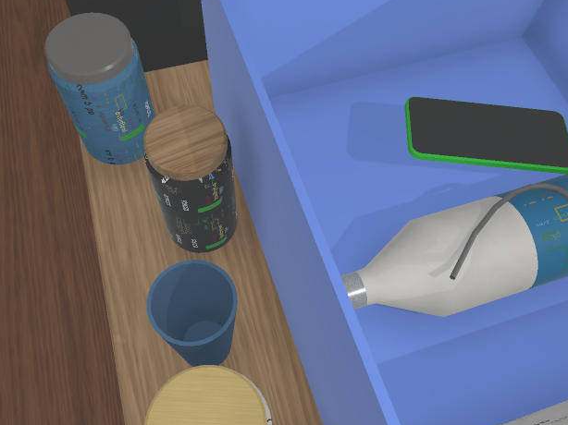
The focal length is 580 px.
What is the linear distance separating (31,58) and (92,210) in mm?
1062

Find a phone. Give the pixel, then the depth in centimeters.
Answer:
[488,135], 53.7 centimeters

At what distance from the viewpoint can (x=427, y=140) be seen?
0.527 metres

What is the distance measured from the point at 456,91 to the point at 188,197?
360mm

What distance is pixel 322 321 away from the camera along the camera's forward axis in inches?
14.40

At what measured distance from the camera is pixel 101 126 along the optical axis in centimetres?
53.3

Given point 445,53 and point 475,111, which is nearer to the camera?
point 475,111

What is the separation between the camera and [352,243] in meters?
0.562

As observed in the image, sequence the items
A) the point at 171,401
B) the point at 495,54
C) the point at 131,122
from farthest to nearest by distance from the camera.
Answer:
1. the point at 495,54
2. the point at 131,122
3. the point at 171,401

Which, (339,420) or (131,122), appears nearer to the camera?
(339,420)

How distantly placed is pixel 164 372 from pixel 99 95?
0.808ft

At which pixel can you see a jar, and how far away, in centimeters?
(192, 176), 43.3 centimeters

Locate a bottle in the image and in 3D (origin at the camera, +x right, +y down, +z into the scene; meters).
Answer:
(491,263), at (0.168, 0.041, 0.468)

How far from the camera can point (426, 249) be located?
47.0 centimetres

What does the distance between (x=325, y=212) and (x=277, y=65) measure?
0.162m

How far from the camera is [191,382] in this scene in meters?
0.360

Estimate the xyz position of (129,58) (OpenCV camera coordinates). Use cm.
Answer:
(-13.3, -13.3, 49.9)

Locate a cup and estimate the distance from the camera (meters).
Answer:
(194, 310), 0.497 meters

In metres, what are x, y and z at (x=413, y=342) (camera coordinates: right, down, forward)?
(0.115, 0.116, 0.518)

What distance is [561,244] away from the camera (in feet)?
1.572

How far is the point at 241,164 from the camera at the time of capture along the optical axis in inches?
21.12
